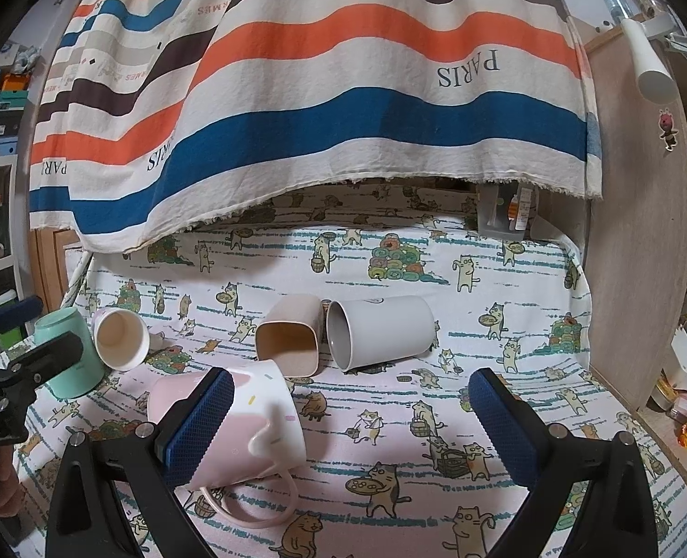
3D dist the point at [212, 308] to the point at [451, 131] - 45.5 cm.
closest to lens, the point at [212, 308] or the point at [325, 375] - The point at [325, 375].
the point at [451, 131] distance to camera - 34.9 cm.
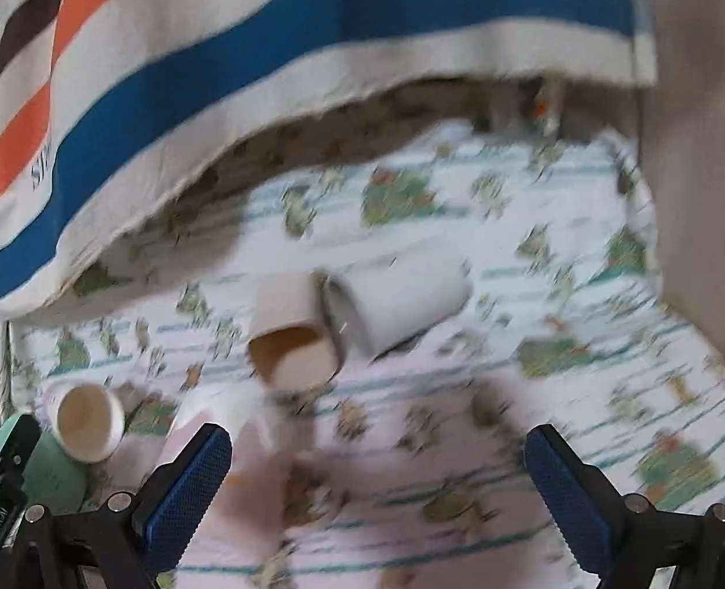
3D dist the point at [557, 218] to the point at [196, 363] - 44.0 cm.
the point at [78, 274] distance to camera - 27.4 cm.
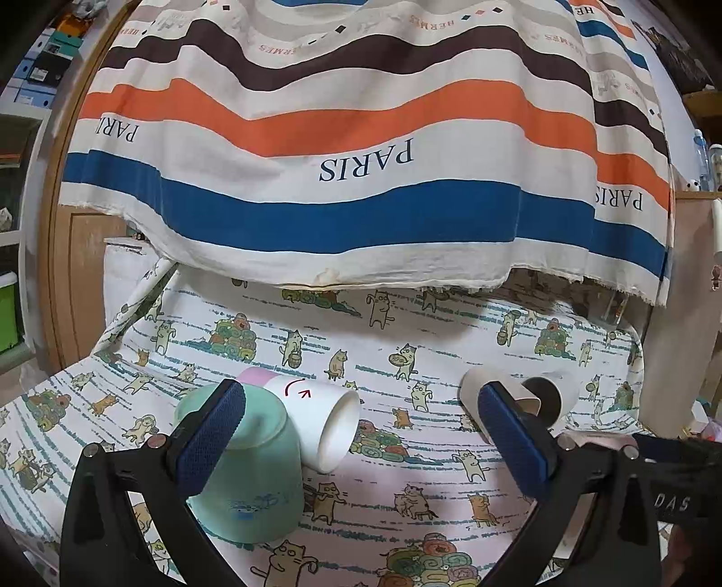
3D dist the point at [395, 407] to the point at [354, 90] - 42.5 cm.
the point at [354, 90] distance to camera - 29.1 cm.
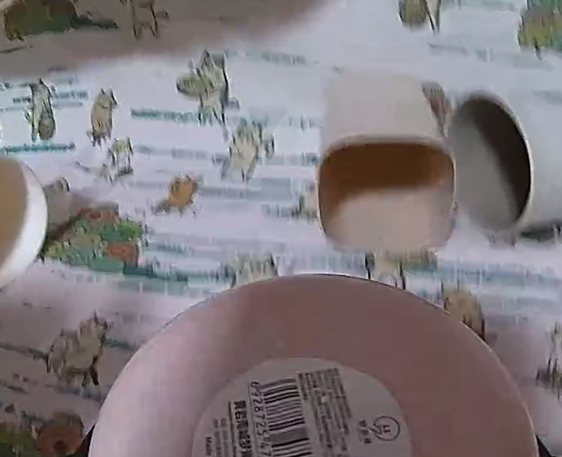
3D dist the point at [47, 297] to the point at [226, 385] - 20.6 cm.
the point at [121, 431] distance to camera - 8.2 cm.
